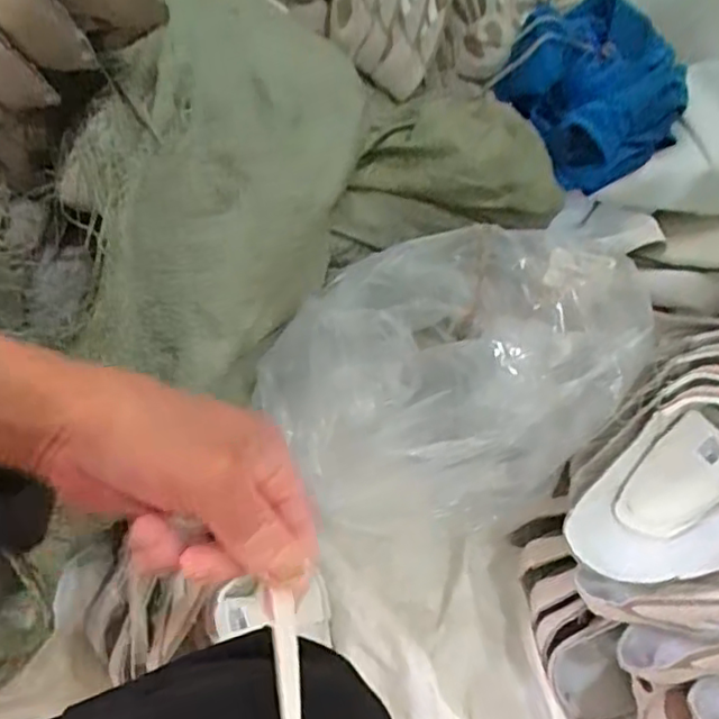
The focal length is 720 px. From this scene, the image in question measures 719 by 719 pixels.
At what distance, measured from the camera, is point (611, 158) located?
3.926ft

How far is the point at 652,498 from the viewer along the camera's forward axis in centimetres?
69.3

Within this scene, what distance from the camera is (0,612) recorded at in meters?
0.588

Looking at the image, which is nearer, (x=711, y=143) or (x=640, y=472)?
(x=640, y=472)

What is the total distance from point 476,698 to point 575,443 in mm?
272

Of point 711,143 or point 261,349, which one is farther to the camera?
point 711,143

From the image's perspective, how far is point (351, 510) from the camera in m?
0.707

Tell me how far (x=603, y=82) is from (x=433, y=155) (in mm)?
435

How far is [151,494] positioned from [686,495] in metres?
0.595

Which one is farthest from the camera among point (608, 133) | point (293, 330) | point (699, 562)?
point (608, 133)

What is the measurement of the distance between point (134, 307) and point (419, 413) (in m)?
0.289

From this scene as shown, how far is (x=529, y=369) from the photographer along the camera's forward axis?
68.8 cm

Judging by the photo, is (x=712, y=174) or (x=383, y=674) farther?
(x=712, y=174)

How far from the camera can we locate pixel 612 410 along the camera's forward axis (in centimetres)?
70.9

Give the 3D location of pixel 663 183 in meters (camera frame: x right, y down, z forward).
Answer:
(0.493, -0.284, 1.219)

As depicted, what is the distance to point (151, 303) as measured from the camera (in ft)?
1.945

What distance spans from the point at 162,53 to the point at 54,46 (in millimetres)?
85

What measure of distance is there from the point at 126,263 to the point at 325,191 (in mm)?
187

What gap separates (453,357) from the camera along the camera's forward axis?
2.416 feet

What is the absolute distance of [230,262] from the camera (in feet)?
2.001

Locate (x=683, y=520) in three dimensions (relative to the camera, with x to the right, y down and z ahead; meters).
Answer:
(0.303, 0.152, 0.685)

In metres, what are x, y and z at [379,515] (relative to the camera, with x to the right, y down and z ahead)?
(0.019, 0.156, 0.714)

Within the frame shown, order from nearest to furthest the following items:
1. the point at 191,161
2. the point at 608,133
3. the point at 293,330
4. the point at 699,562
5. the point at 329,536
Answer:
the point at 191,161 → the point at 699,562 → the point at 329,536 → the point at 293,330 → the point at 608,133
